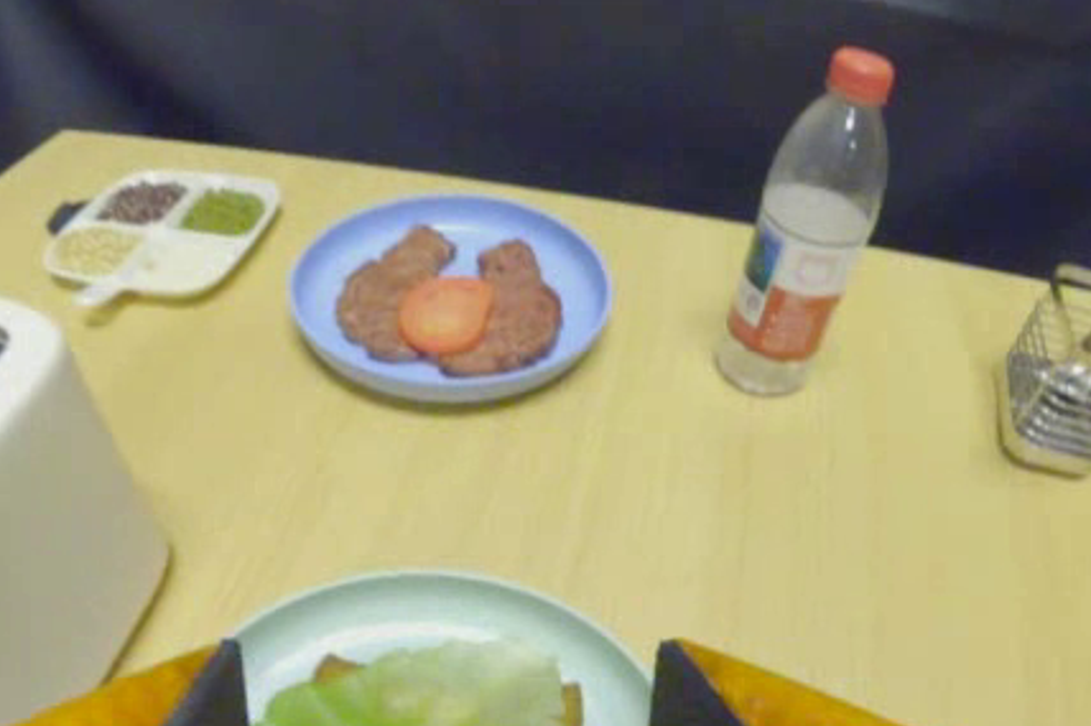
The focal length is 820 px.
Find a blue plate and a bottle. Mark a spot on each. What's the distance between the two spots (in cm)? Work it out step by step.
Blue plate: pixel (477, 222), depth: about 59.3 cm
Bottle: pixel (829, 179), depth: about 37.8 cm
Gap in the image plane: about 17.3 cm
Depth gap = 59.3 - 37.8 = 21.5 cm
Distance = sqrt(gap in the image plane^2 + depth gap^2) = sqrt(17.3^2 + 21.5^2) = 27.6 cm
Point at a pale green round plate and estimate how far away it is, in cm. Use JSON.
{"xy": [388, 612], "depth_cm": 33.6}
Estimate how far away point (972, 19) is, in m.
0.572
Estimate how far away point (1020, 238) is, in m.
0.683
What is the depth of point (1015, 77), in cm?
58.8
